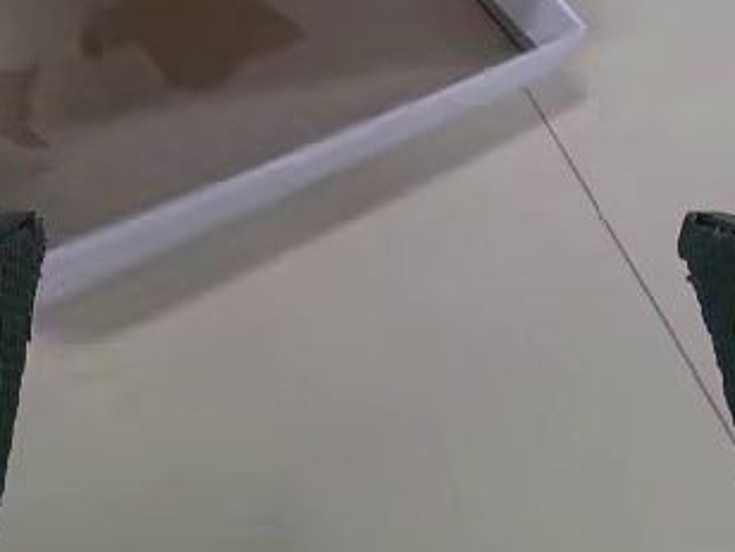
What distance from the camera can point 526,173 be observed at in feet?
0.77

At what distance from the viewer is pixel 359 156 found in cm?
21.6

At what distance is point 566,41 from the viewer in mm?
256

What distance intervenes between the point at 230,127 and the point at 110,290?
4.9cm

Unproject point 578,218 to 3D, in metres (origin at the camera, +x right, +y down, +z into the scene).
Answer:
(0.051, -0.014, 0.234)

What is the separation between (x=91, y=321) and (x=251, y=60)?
7.8 cm

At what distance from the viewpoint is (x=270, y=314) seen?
0.19 m

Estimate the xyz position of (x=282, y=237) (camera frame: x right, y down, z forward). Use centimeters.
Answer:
(-1.8, -0.8, 19.9)

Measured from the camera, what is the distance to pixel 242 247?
0.19 meters

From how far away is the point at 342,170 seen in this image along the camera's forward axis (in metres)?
0.21

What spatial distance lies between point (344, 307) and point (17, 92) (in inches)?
3.23

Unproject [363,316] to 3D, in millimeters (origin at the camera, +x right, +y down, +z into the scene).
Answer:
(-1, 8, 197)

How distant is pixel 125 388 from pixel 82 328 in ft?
0.05

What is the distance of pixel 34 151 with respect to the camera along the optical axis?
18.5 cm

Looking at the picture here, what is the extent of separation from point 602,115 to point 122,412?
0.505 ft

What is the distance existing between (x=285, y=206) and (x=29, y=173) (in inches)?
2.12

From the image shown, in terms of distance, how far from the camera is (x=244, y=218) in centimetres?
19.7

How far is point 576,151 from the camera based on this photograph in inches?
9.67
